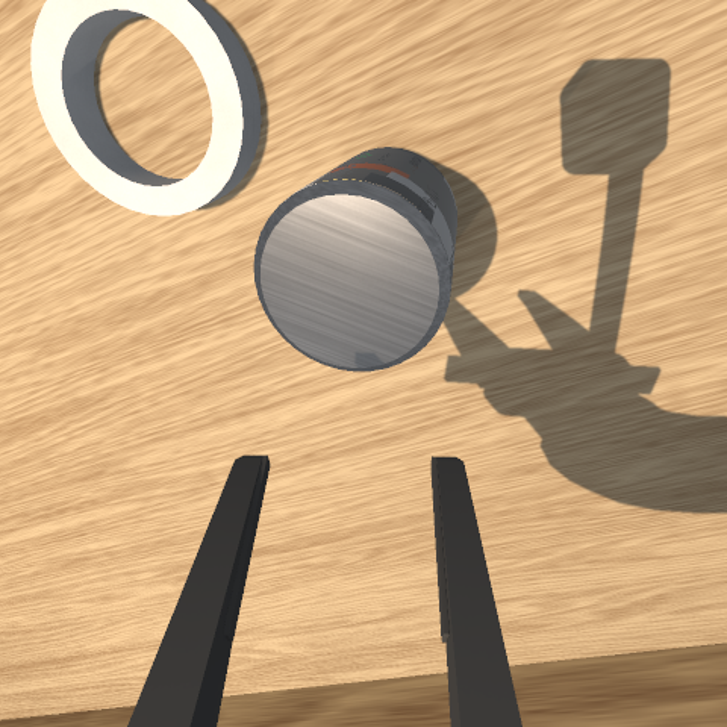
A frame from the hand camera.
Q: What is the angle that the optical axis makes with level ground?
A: 59°
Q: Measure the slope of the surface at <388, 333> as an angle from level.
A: 0°
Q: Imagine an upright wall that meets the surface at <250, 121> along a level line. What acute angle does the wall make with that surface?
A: 0°
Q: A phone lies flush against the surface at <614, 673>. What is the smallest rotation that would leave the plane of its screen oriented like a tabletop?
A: 90°
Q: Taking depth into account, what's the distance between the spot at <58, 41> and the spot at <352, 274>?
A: 8 inches
